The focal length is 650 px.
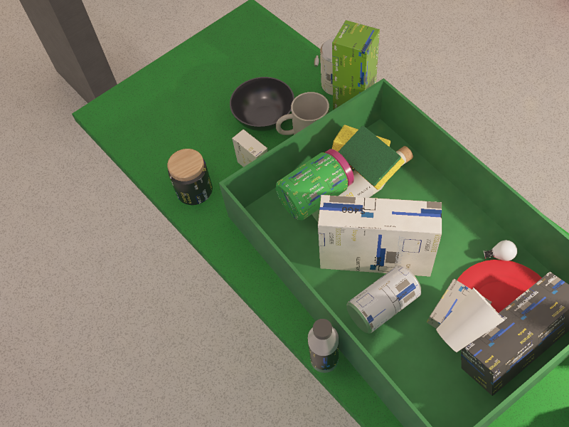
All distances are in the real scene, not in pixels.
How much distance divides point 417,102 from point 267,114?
119.1 centimetres

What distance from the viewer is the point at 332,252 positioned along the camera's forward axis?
1.160 metres

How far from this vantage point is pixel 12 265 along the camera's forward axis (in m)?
2.218

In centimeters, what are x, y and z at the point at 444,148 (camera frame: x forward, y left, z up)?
(124.6, -30.8, 12.5)

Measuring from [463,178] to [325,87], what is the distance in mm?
378

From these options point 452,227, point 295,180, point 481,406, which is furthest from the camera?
point 452,227

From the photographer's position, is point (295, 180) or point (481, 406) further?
point (295, 180)

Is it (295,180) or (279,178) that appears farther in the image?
(279,178)

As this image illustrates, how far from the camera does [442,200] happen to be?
1278 mm

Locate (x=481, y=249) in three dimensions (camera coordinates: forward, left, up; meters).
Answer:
(1.216, -0.369, -0.067)

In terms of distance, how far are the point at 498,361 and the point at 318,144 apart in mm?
547

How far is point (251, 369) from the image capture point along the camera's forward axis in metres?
1.965

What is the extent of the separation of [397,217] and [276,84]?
49.3 cm

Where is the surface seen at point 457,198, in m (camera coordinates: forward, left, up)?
(1.277, -0.341, 0.029)

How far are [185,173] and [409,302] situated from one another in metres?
0.480

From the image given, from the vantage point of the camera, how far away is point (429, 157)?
1.313 m

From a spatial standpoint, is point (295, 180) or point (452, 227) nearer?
point (295, 180)

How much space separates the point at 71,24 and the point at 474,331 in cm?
169.7

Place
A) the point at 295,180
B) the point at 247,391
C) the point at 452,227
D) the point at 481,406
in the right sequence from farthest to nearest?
1. the point at 247,391
2. the point at 452,227
3. the point at 295,180
4. the point at 481,406

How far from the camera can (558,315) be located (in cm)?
103.1

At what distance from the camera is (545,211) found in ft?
7.141

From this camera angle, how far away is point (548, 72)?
2492 mm

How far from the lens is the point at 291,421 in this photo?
187.5 centimetres
